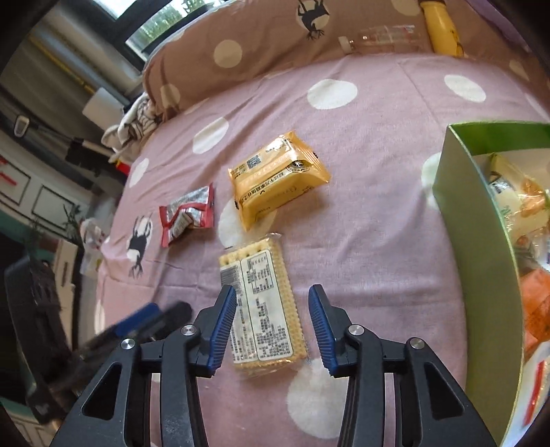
How far off is the pink dotted bedsheet located at column 378, row 206 from whoever took this picture? Use a full sentence.
The pink dotted bedsheet located at column 378, row 206 has a depth from the camera of 15.4 cm.
What's the z-distance of the yellow packet located at column 275, row 179 from the camera? Use a full sentence.
Along the camera's viewing axis, the yellow packet located at column 275, row 179 is 17.2 cm out.
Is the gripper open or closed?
Open
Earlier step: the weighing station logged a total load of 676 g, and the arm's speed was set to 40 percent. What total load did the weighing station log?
676 g
How far does the yellow packet located at column 275, row 179 extend at its longest? Use a full sentence.
Taking its longest dimension, the yellow packet located at column 275, row 179 measures about 8.4 cm.
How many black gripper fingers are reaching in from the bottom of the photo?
Two
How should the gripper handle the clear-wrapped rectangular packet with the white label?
Grip it gently by its sides so the contents aren't crushed.
